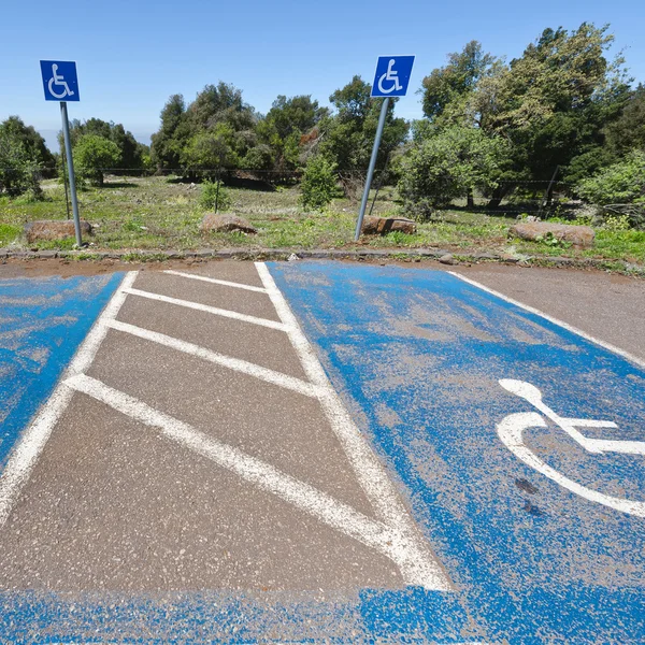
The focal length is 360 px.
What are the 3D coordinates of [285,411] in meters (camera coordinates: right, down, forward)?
(-0.29, 0.68, 2.81)

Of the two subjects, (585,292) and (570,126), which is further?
(570,126)

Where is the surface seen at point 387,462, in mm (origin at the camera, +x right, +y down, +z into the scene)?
(432, 932, 2420)

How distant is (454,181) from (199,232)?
10975 millimetres

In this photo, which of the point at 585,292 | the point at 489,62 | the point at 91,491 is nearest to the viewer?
the point at 91,491

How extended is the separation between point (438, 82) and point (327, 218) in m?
26.8

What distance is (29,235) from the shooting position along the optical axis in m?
6.77

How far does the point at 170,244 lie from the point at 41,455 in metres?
5.11

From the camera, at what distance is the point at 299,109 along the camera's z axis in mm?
49344

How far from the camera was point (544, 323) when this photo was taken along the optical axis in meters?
4.62

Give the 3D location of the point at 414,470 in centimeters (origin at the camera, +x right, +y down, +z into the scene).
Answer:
(60, 97, 238)

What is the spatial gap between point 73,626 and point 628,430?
3651 millimetres

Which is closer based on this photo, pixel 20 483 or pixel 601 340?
pixel 20 483

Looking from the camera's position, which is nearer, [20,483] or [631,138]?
[20,483]

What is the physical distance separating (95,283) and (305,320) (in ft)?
10.2

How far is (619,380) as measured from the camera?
3449mm

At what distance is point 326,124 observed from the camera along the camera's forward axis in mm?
35656

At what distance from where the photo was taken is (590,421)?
286 centimetres

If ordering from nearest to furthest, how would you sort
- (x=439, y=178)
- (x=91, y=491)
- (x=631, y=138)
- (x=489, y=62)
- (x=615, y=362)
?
(x=91, y=491), (x=615, y=362), (x=439, y=178), (x=631, y=138), (x=489, y=62)

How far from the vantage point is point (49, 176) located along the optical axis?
141 feet

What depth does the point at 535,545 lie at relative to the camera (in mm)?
1945

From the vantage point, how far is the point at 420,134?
2603 cm

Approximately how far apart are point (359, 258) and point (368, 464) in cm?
493
